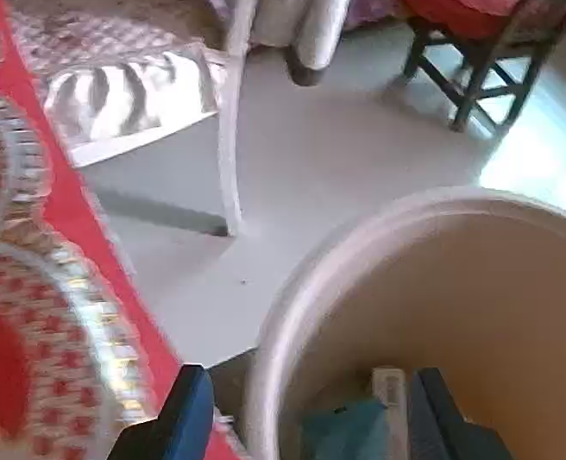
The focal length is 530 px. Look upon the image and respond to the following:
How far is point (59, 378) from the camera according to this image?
0.16 m

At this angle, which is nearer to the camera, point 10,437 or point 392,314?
point 10,437

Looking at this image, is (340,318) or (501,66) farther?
(501,66)

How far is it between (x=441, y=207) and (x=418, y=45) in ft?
4.16

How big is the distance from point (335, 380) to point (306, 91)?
107.6 centimetres

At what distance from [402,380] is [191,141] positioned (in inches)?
36.01

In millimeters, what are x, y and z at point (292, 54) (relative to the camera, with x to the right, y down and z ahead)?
(13, -269, 786)

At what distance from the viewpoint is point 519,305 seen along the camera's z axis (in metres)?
0.34

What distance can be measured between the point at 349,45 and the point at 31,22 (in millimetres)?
1045

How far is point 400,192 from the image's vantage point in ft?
4.02

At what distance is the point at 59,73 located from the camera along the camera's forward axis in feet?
2.17

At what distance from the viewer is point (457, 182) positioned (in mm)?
1279

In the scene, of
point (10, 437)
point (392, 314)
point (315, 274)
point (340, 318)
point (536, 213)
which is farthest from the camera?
point (392, 314)

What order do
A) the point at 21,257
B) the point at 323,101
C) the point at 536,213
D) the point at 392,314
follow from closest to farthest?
the point at 21,257, the point at 536,213, the point at 392,314, the point at 323,101

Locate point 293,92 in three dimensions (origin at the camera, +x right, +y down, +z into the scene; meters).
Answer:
(0.026, -0.361, 1.367)

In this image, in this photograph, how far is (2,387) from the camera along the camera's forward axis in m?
0.16

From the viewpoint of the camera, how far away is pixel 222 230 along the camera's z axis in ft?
3.62

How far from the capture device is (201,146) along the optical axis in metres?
1.22

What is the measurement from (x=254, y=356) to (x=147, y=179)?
0.98 metres

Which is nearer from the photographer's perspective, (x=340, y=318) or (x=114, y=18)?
(x=340, y=318)

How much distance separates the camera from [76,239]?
203mm

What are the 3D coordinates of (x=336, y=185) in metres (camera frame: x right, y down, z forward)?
(0.121, -0.103, 1.214)

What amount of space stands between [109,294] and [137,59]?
58.5 cm
